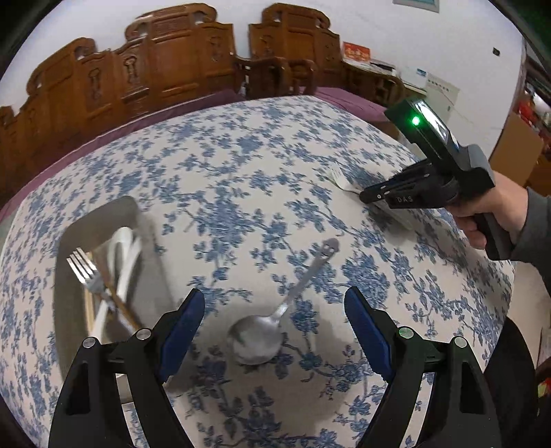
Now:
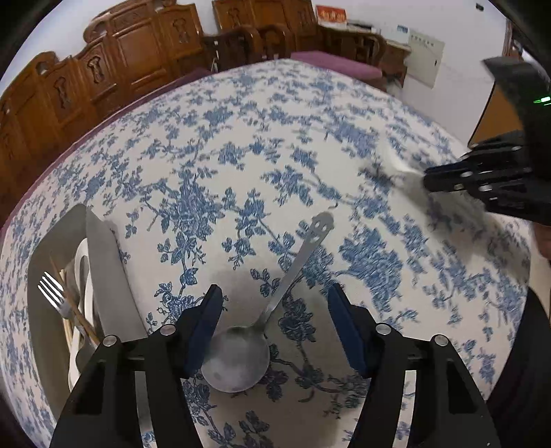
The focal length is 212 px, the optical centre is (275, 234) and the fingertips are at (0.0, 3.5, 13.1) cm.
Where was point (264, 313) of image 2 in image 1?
[279, 307]
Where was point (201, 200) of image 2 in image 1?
[235, 215]
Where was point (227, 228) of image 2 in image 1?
[255, 241]
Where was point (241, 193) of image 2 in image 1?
[268, 215]
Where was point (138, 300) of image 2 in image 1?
[171, 287]
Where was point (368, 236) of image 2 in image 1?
[365, 260]
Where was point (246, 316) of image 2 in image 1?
[265, 308]
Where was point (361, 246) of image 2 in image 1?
[358, 267]
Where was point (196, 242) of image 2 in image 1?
[228, 247]
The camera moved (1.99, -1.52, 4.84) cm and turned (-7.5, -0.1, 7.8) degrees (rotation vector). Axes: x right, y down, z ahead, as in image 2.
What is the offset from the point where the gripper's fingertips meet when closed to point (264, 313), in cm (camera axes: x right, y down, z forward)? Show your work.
Same point in image 1: (279, 307)
Lens distortion: small
Without the rotation = (279, 307) rotated by (7.5, 0.1, -7.8) degrees = (287, 276)
Parallax in y = 276 - 313 = -37 px
Pixels from centre = 276 - 234 = 42 px
Depth = (focal length * move down - pixels from centre * move ahead) / parallax = (212 * (-1.52) - 42 * 4.84) / (-37) = (-322.24 - 203.28) / (-37) = -525.52 / (-37) = 14.2 cm
Right of the camera ~ -0.8 cm
Down from the camera ~ 5.5 cm
From the fingertips = (right, down, depth) - fingertips = (-0.8, 5.5, 14.2) - (0.0, 3.5, 13.1) = (-0.8, 2.0, 1.1) cm
Would the fingertips close on that exact spot? no
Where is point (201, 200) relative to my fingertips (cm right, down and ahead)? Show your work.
Same point in image 1: (235, 215)
Lens distortion: too large to triangulate
Estimated depth ~ 20.1 cm
Right of the camera ~ -7.3 cm
Down from the camera ~ -3.4 cm
From the fingertips = (right, down, depth) - fingertips = (-7.3, -3.4, 20.1) - (0.0, 3.5, 13.1) = (-7.3, -6.9, 7.0) cm
Would the fingertips close on that exact spot? no
